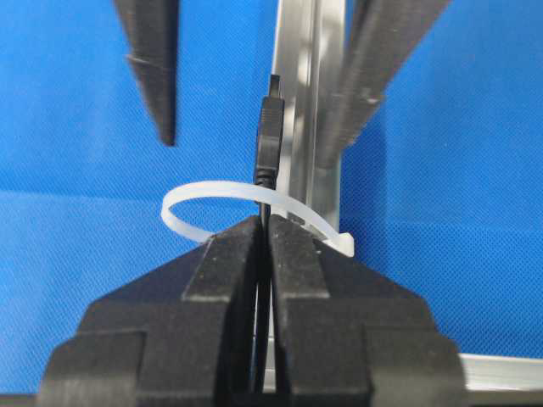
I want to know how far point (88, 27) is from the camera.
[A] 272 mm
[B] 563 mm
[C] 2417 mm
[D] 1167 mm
A
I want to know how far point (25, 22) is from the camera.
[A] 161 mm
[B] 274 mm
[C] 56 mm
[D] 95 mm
B
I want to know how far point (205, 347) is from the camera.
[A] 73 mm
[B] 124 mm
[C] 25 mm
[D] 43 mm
A
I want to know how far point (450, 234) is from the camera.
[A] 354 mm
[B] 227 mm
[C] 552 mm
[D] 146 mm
B
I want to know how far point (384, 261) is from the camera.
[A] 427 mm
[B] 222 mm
B
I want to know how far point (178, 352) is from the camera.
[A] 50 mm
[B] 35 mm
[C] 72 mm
C
